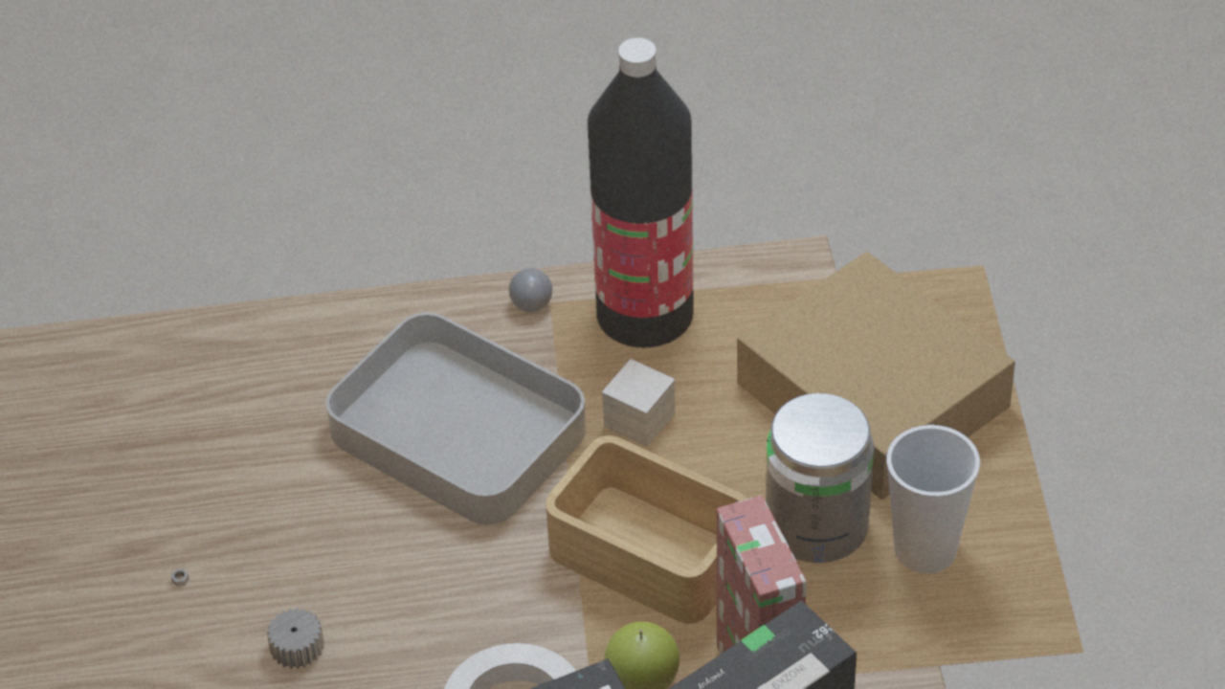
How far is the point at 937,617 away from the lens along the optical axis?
2245mm

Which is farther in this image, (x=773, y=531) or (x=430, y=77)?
(x=430, y=77)

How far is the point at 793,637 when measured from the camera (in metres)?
1.980

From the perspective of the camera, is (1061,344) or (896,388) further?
(1061,344)

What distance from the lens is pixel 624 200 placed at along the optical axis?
2327 millimetres

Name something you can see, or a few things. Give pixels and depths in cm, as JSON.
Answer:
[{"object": "block", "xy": [638, 403], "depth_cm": 235.3}, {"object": "box", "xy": [752, 571], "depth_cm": 205.9}]

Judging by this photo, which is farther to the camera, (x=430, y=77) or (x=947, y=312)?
(x=430, y=77)

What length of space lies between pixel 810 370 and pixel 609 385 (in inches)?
6.78

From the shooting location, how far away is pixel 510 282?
97.52 inches

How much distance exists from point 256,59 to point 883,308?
1645 millimetres

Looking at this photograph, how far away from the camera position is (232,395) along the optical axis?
7.982ft

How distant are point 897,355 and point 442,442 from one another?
1.304 feet

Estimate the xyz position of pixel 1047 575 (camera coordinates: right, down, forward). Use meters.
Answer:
(0.357, 0.190, 2.271)

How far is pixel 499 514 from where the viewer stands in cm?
231.7

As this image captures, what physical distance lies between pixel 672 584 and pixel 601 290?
12.89 inches

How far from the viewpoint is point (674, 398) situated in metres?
2.387

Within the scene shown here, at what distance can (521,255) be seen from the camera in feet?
11.660

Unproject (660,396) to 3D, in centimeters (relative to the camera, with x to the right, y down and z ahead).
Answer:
(4.1, 4.5, 235.9)
